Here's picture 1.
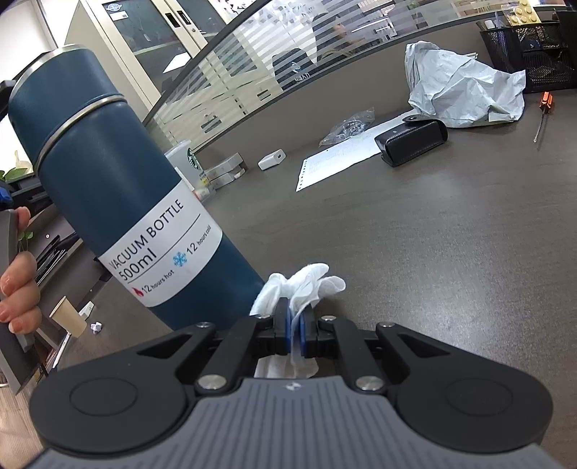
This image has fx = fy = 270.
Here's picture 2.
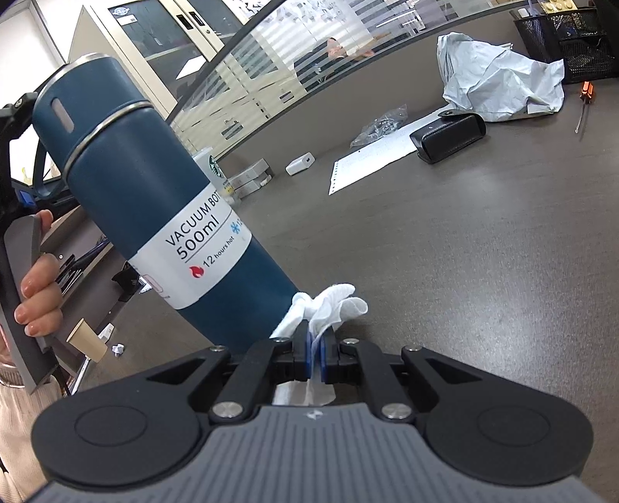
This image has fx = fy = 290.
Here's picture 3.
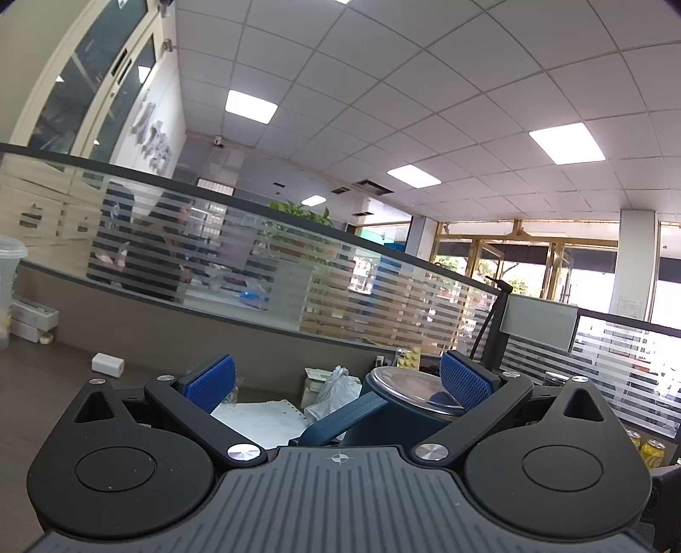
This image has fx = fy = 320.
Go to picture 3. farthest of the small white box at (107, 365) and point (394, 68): point (394, 68)
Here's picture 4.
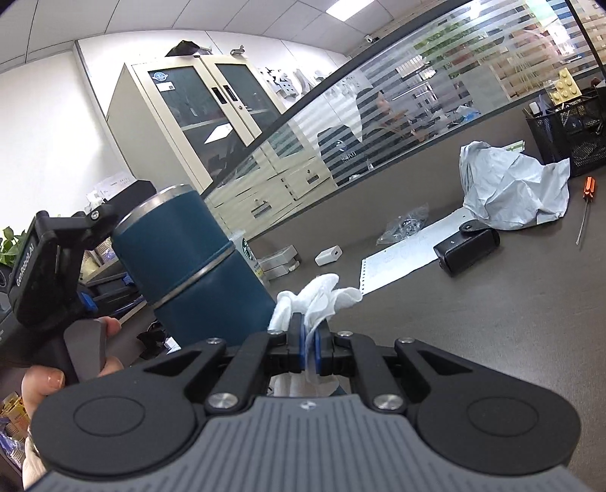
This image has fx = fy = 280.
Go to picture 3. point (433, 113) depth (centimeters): 238
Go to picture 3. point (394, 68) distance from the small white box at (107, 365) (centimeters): 242
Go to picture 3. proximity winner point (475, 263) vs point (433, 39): point (433, 39)
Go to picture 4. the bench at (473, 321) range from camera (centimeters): 22
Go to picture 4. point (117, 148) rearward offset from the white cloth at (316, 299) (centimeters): 94
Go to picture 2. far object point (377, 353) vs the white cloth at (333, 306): white cloth at (333, 306)
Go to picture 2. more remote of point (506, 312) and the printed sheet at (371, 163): printed sheet at (371, 163)
